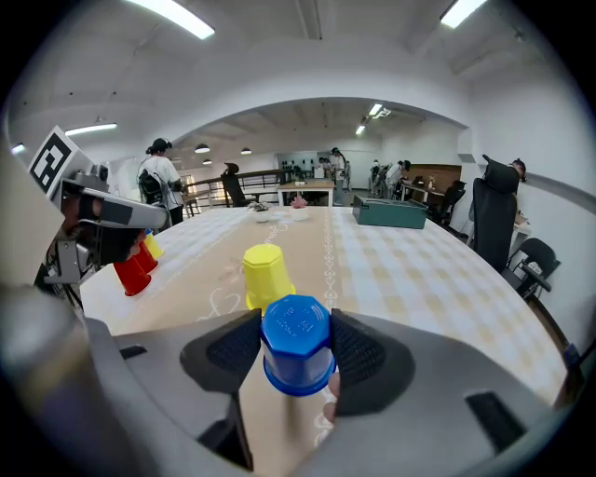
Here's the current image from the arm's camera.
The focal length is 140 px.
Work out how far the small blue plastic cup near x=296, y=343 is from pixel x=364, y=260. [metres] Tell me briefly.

The distance is about 0.242 meters.

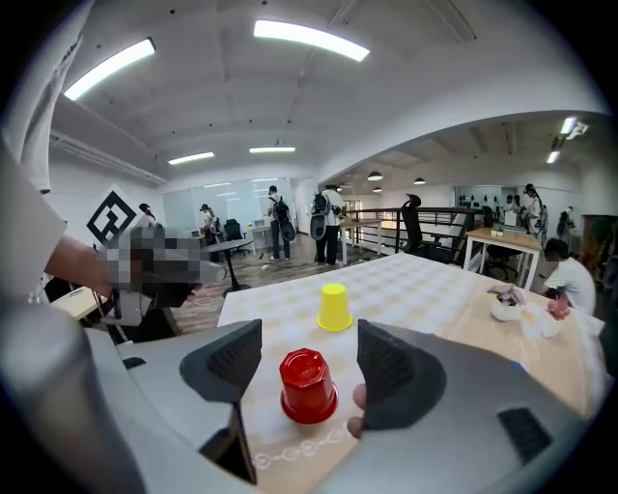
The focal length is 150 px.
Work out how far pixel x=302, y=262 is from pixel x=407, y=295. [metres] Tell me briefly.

The distance is about 2.663 meters.

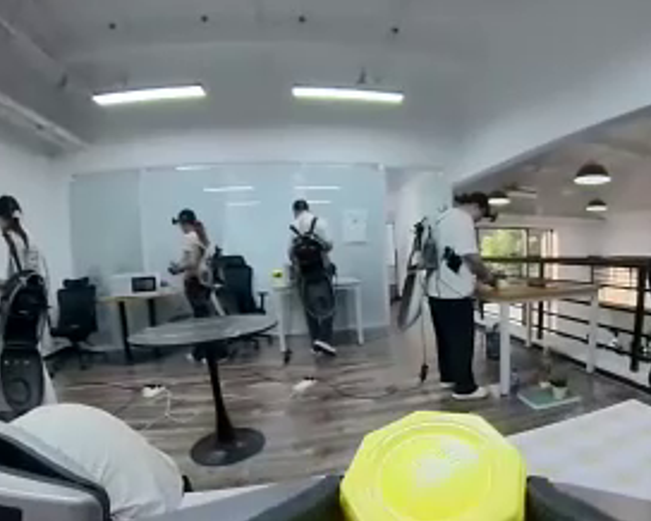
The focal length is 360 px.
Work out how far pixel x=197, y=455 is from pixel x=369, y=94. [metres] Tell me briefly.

The distance is about 3.571 meters.

